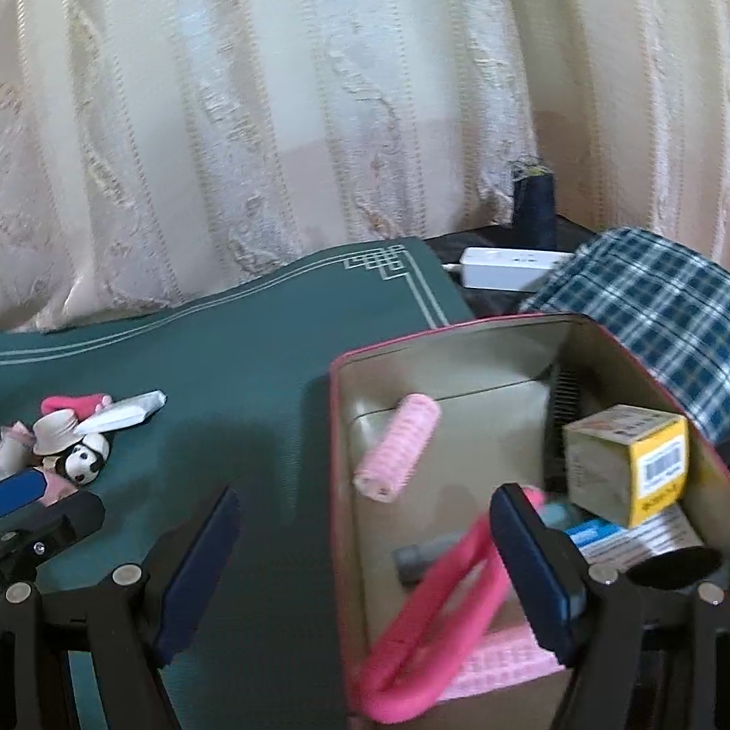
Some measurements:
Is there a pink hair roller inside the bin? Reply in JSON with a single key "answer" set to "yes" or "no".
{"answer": "yes"}

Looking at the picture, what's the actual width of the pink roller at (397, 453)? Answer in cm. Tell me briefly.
The width of the pink roller at (397, 453) is 2.7 cm.

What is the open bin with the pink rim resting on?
It is resting on a dark green covered surface with a pale line border.

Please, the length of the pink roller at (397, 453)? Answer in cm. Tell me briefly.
The real-world length of the pink roller at (397, 453) comes to approximately 7.4 cm.

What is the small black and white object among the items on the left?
It is a small panda figure.

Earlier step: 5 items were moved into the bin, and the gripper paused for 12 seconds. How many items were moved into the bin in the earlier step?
5 items

